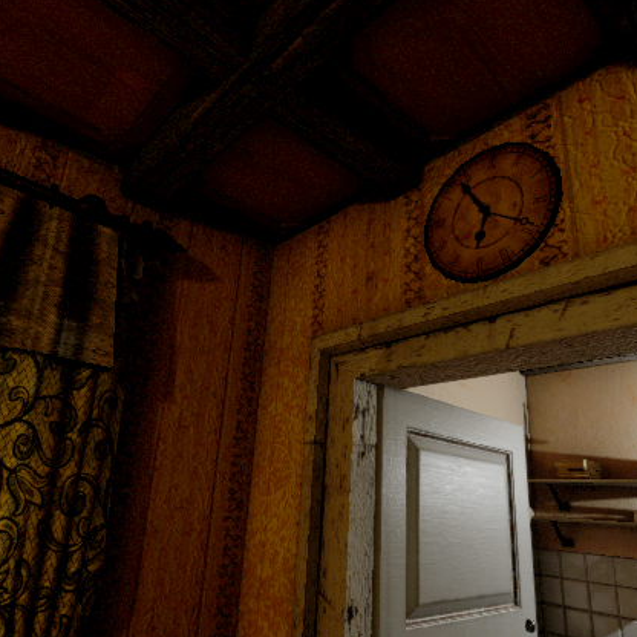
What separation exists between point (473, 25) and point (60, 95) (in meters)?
1.32

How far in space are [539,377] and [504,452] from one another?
74.1 inches

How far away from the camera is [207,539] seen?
6.15 feet

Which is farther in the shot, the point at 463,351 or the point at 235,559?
the point at 235,559

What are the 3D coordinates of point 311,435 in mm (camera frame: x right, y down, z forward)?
(-24, 442, 1795)

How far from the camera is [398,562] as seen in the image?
1668 millimetres

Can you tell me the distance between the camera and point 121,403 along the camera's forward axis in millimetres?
1645

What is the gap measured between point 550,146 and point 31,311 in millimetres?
1610

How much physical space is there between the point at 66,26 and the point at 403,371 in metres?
1.44

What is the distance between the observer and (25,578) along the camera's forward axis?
4.37 feet

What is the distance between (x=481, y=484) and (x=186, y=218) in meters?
1.75

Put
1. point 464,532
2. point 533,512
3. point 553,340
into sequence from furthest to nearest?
point 533,512
point 464,532
point 553,340

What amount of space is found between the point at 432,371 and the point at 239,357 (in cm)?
92

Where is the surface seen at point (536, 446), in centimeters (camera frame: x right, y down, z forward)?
(173, 103, 384)

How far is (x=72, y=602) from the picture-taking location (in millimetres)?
1367

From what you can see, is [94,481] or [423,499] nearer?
[94,481]

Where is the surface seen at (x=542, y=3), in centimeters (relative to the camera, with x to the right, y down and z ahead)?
(57, -80, 131)

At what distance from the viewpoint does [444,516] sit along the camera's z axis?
74.9 inches

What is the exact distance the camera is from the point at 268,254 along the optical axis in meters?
2.45

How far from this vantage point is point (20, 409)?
140 cm

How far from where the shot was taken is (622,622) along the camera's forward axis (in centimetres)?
309

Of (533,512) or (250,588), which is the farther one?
(533,512)

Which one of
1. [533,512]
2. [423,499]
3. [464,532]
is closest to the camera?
[423,499]
